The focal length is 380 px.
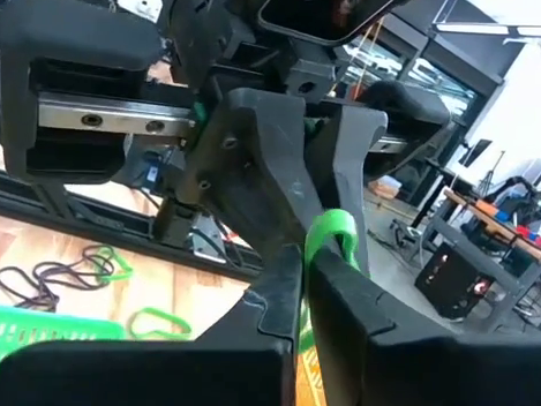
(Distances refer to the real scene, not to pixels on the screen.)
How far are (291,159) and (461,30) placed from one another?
4883 mm

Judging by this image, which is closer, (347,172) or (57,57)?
(57,57)

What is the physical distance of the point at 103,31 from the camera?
0.100 m

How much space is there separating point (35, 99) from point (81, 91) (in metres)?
0.015

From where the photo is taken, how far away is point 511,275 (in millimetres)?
2879

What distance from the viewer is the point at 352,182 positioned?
0.142 metres

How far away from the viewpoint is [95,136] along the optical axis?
14.1 cm

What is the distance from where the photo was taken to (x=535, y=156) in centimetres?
380.2

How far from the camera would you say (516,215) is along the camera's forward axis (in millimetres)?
3268

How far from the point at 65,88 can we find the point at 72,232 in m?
0.409

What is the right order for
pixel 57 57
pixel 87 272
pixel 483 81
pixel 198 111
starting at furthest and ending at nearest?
pixel 483 81 → pixel 87 272 → pixel 198 111 → pixel 57 57

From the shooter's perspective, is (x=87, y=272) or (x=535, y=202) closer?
(x=87, y=272)

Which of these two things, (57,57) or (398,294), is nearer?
(57,57)

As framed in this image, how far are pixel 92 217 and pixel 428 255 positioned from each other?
3.891 meters

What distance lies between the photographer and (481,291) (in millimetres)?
2947

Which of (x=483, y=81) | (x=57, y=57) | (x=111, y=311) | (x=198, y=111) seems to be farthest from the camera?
(x=483, y=81)

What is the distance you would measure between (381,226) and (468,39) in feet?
7.647

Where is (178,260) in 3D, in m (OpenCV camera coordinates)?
(-0.127, 0.079, 0.523)

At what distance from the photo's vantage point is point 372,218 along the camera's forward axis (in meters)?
4.534

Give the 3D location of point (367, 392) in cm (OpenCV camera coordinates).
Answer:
(1.6, 3.1, 6.1)

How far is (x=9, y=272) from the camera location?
1.243 feet

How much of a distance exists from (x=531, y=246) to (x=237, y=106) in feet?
10.907

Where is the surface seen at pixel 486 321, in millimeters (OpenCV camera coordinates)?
(1745, 955, 3010)
